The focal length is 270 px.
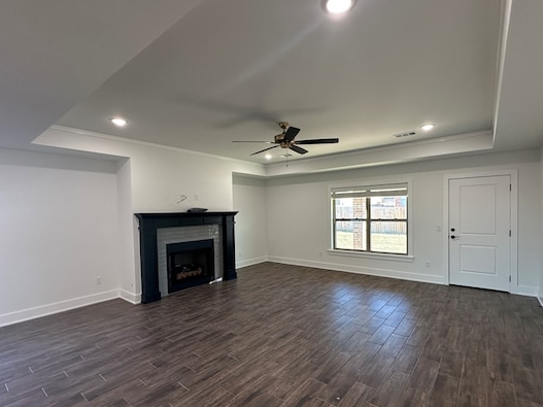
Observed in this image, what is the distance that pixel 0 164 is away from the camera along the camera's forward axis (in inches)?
161

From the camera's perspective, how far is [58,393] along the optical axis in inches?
93.8

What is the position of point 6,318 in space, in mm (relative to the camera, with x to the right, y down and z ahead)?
(-3672, 1627, 4008)

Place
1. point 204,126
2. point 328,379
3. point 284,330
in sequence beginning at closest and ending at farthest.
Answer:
point 328,379, point 284,330, point 204,126

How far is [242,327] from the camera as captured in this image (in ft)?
11.5

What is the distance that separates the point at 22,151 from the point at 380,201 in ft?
20.7

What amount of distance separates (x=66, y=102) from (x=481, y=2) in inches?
122

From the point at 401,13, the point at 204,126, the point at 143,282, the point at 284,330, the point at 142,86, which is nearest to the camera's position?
the point at 401,13

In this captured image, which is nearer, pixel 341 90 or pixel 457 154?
pixel 341 90

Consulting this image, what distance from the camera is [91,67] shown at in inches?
75.7

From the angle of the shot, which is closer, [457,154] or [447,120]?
[447,120]

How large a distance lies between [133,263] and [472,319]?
17.2 ft

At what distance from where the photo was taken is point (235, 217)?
7.24 m

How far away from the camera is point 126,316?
407 centimetres

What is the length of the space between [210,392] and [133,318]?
2263 millimetres

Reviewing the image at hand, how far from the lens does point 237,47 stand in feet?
6.95

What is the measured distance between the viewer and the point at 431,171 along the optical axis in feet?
17.1

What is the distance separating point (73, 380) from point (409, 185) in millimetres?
5865

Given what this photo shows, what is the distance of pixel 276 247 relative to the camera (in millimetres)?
7833

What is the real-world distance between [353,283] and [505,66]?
14.3 feet

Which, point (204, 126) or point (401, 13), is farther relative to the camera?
point (204, 126)

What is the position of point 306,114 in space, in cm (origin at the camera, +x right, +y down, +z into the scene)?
(46, -111, 352)

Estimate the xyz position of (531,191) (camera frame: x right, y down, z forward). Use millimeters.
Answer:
(4272, -199, 4198)
